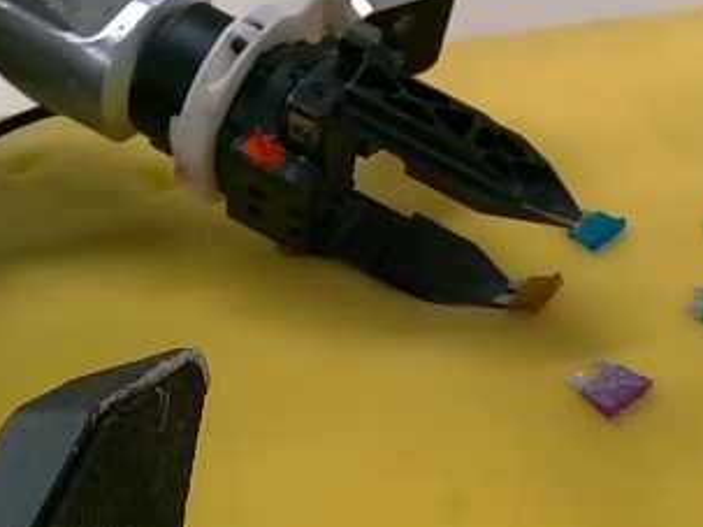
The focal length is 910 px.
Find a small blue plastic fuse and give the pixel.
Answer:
[597, 230]

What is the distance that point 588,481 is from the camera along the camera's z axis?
24.1cm

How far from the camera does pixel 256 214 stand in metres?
0.305

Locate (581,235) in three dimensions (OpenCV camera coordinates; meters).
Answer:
(0.082, -0.010, 0.322)

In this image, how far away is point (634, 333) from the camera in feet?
0.933

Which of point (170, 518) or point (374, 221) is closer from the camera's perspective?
point (170, 518)

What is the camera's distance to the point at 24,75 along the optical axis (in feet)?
1.025

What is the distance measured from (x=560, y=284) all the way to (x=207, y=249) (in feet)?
0.403

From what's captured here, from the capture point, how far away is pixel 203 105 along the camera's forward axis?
0.937ft

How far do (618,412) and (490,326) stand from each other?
5.1 centimetres

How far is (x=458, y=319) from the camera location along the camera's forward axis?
294 mm

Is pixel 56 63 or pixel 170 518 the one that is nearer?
pixel 170 518

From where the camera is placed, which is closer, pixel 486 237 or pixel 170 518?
pixel 170 518

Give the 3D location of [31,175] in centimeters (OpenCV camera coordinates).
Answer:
(-12.4, -3.4, 37.2)

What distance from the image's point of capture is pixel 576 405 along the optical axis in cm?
26.2

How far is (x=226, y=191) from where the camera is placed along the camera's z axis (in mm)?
302

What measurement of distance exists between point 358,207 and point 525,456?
10.9 cm

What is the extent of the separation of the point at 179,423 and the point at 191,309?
0.210 metres
